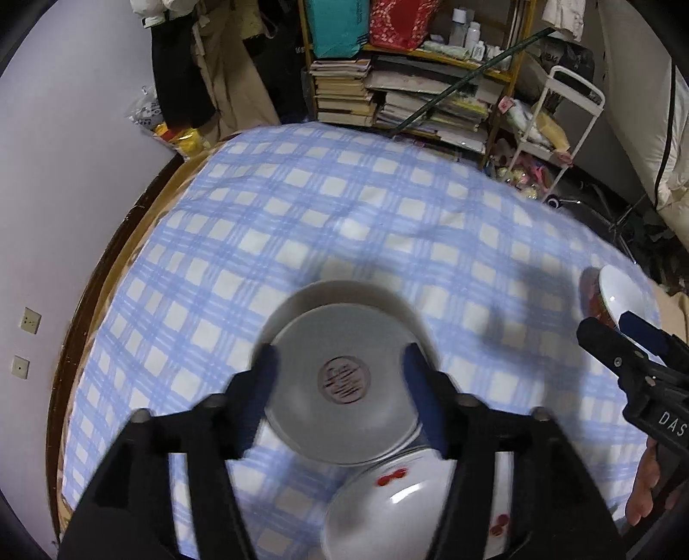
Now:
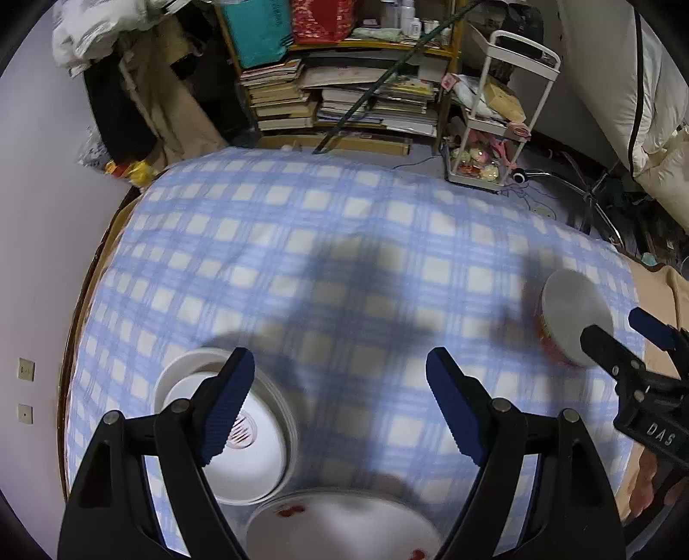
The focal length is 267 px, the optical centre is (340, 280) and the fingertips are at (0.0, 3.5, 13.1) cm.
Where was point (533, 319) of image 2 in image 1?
[589, 301]
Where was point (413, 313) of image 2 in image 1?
[506, 285]
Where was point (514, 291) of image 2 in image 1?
[575, 278]
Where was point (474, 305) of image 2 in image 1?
[549, 284]
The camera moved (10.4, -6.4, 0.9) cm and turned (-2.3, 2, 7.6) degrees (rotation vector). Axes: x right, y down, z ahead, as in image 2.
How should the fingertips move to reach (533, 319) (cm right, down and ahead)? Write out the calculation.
Same point in image 1: (589, 301)
Lens distortion: too large to triangulate
Depth by eye ~ 23.8 cm
Right of the camera ~ 21.6 cm
Down from the camera ~ 4.3 cm
From the fingertips = (right, down, depth) - fingertips = (21.6, 4.3, 23.8) - (0.0, 3.5, 13.1) = (21.6, 0.8, 10.7) cm
Between the fingers? no
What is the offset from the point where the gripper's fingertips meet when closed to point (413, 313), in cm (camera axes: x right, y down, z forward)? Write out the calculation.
Same point in image 1: (506, 285)
Lens distortion: too large to triangulate
Depth by eye ~ 25.2 cm
Right of the camera ~ 7.1 cm
Down from the camera ~ 3.3 cm
From the fingertips = (right, down, depth) - fingertips = (7.1, 3.3, 25.2) - (0.0, 3.5, 13.1) = (7.1, -0.2, 12.1) cm
Between the fingers? no
